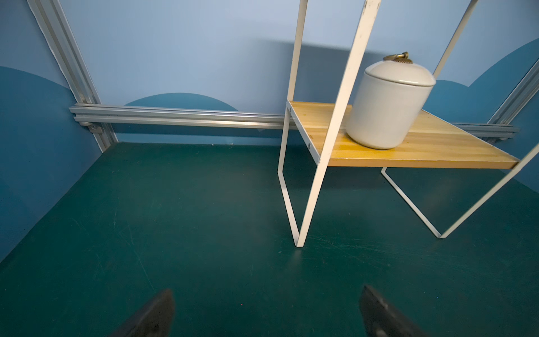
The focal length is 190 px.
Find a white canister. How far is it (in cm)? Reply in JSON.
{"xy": [397, 83], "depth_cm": 19.5}
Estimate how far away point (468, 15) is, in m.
0.303
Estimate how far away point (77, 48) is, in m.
0.392
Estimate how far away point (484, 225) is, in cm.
38.9
